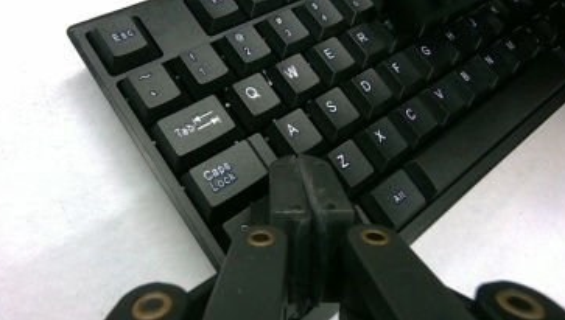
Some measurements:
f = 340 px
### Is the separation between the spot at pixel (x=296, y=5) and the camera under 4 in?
nope

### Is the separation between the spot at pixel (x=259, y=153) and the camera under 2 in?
nope

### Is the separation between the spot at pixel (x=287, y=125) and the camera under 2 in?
nope

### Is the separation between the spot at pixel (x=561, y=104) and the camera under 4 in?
nope

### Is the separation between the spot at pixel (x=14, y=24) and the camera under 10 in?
yep

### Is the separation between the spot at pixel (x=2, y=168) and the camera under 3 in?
nope

